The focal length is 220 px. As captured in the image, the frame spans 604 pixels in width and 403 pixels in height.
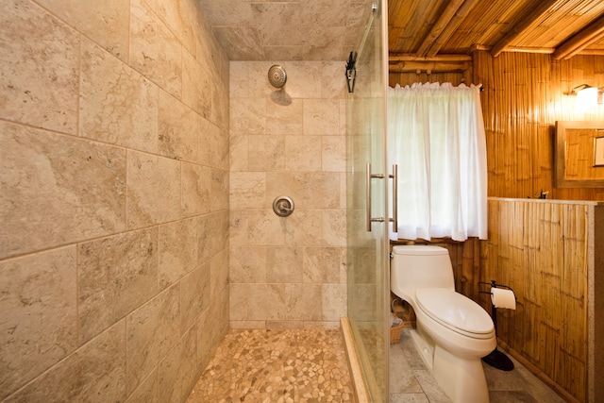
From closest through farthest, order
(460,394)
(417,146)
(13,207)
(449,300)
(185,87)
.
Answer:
(13,207), (185,87), (460,394), (449,300), (417,146)

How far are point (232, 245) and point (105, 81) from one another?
4.02 feet

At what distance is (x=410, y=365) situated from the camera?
5.17 ft

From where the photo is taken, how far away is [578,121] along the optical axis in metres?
1.95

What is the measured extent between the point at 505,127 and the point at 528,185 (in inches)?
22.5

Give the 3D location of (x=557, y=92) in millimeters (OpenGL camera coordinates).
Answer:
(2359, 1003, -1996)

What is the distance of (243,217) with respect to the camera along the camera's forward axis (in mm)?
1656

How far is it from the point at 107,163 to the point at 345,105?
4.97 feet

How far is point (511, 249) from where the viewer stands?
5.64ft

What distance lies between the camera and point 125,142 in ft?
2.32

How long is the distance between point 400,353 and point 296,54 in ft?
7.92

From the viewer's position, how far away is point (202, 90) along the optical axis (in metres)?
1.22

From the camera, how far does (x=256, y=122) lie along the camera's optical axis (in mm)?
1646

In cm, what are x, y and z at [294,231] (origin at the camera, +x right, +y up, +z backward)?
(-5, -23, -166)

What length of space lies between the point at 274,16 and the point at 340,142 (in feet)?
2.89

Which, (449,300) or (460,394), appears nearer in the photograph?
(460,394)

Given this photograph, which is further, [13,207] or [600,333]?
[600,333]

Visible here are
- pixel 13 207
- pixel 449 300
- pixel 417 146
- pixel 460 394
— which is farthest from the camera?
pixel 417 146

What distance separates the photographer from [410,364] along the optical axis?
5.20 feet

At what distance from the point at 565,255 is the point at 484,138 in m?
1.02

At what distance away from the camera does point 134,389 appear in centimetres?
73

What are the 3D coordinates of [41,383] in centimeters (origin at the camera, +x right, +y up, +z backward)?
(-57, -40, -47)

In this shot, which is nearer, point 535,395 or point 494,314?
point 535,395
